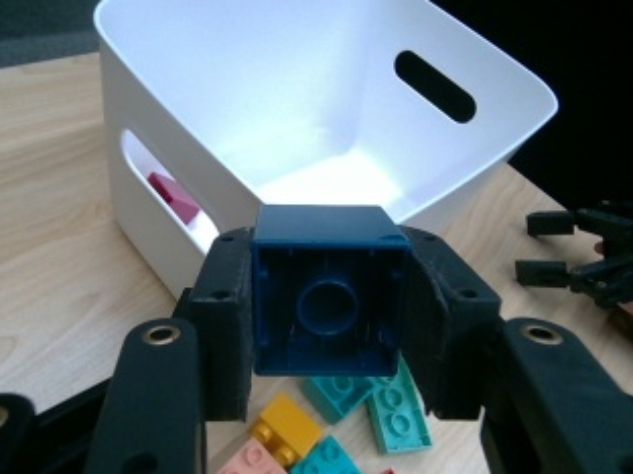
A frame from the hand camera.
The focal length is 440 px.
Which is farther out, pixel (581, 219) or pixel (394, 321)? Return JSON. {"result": "pixel (581, 219)"}
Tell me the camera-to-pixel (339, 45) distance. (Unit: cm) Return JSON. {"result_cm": 37.4}
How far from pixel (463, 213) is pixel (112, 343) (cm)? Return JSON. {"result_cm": 34.0}
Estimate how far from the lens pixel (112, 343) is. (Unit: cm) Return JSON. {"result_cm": 25.1}
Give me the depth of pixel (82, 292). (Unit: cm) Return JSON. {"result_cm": 26.3}
